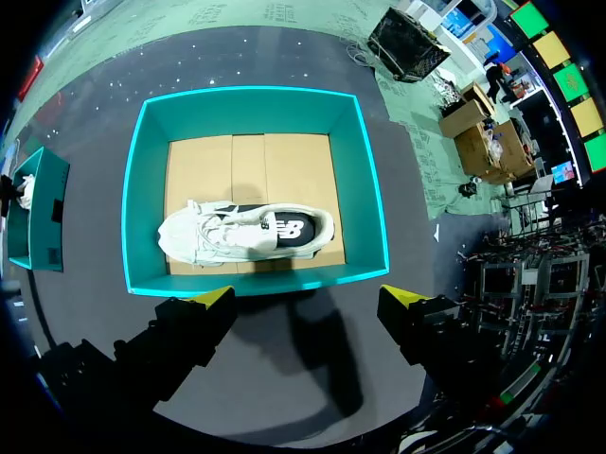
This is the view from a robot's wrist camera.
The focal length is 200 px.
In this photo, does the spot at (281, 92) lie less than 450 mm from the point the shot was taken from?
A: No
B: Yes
B
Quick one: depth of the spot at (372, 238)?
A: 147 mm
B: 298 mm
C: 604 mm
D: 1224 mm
B
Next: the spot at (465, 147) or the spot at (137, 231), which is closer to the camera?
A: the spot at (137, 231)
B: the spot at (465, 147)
A
